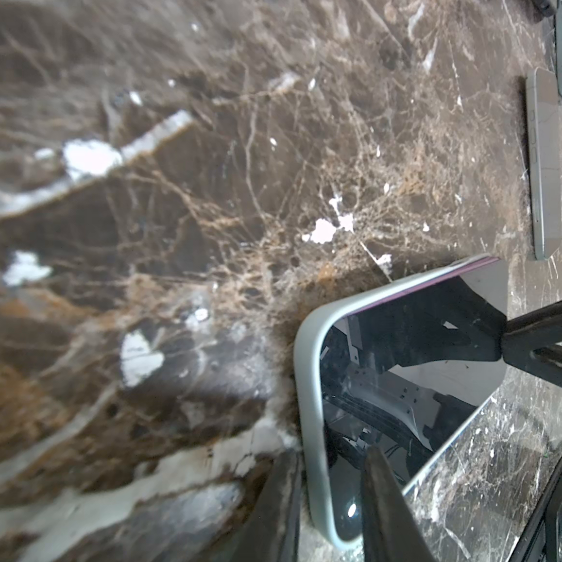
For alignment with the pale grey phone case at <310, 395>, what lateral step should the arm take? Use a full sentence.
In the left-right direction, the pale grey phone case at <310, 395> is displaced from the claw by 0.4 cm left.
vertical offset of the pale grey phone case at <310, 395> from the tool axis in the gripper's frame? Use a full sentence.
In the end effector frame, the vertical misalignment between the approach axis and the pale grey phone case at <310, 395> is 2.0 cm up.
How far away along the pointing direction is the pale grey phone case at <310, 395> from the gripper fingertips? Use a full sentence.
The remaining forward travel before the fingers are even with the pale grey phone case at <310, 395> is 0.8 cm.
